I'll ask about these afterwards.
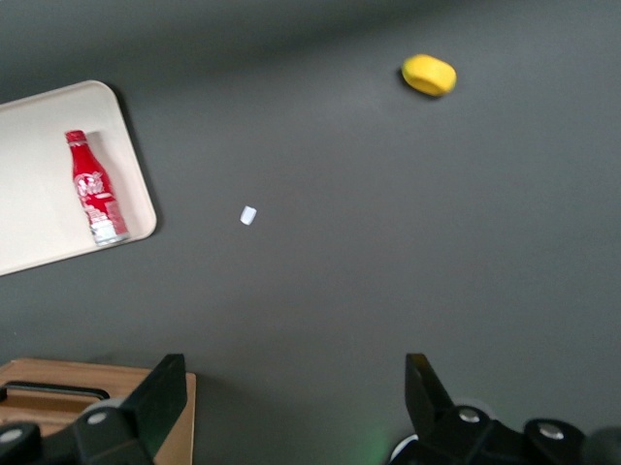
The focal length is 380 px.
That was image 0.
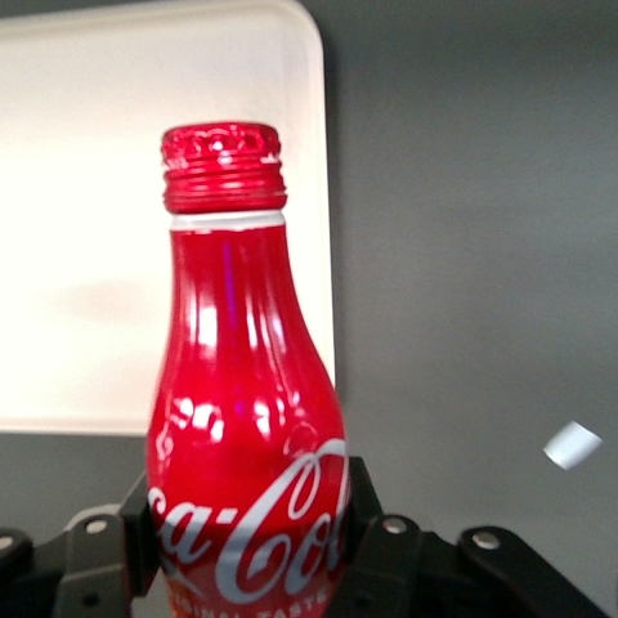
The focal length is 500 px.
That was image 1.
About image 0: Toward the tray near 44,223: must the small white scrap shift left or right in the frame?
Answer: Left
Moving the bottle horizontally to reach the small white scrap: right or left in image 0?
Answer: Right
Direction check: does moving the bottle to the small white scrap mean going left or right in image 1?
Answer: Right
